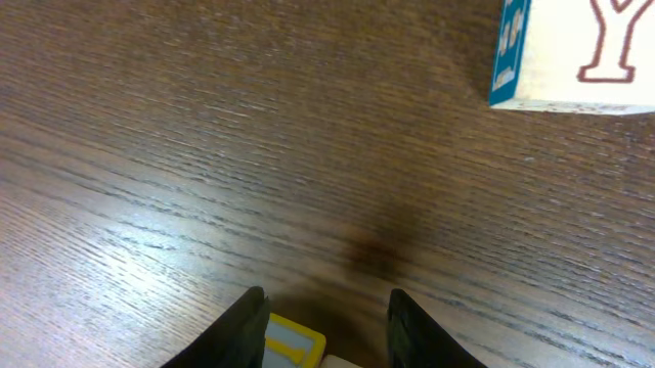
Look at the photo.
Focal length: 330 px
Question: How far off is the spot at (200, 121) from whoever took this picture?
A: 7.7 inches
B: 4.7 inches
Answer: B

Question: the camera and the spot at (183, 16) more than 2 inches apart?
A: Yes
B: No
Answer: A

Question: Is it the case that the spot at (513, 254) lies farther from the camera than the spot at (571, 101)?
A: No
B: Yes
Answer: B

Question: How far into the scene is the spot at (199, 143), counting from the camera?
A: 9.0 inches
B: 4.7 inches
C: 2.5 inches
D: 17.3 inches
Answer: B

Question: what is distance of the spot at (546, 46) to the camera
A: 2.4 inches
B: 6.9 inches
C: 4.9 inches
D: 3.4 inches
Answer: A

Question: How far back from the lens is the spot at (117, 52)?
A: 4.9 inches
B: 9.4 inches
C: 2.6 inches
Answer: A

